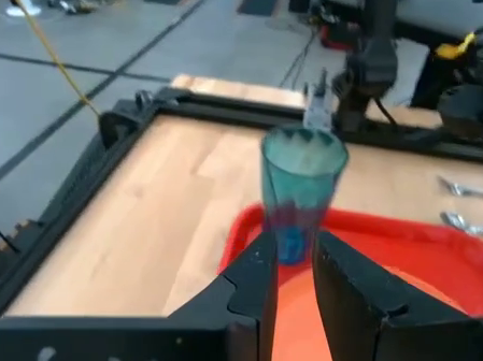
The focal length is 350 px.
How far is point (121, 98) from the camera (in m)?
2.482
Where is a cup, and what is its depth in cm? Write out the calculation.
Position in the image: (306, 156)
Edges: (304, 128), (304, 259)
Apparent size = 259 − 128 = 131 px
True size ≈ 16.2 cm
Distance = focal length × true size / apparent size = 350 × 16.2 / 131 = 43.3 cm
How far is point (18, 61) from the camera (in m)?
2.735
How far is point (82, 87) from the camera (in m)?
2.537
